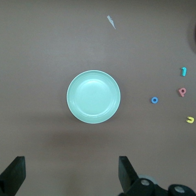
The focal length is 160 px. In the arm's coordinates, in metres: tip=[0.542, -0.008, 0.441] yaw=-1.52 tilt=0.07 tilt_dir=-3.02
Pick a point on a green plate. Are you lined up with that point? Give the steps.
Green plate: at (93, 96)
Spot straight below the gripper: (79, 98)
Offset right in the picture ≈ 0.053 m
Offset up in the picture ≈ 0.003 m
Picture right, in the arm's axes = (cos(yaw), sin(yaw)) = (cos(-1.52), sin(-1.52)) = (0.051, -0.999)
Picture up, in the arm's axes = (-sin(yaw), cos(yaw)) = (0.999, 0.051)
Move = offset right × picture right + offset up × picture up = 0.053 × (0.051, -0.999) + 0.003 × (0.999, 0.051) = (0.006, -0.053) m
New position = tip + move = (0.542, -0.008) + (0.006, -0.053) = (0.548, -0.061) m
Length of the move = √(0.006² + (-0.053)²) = 0.053 m
Lined up (within 0.02 m)? 0.053 ≥ 0.02, so no
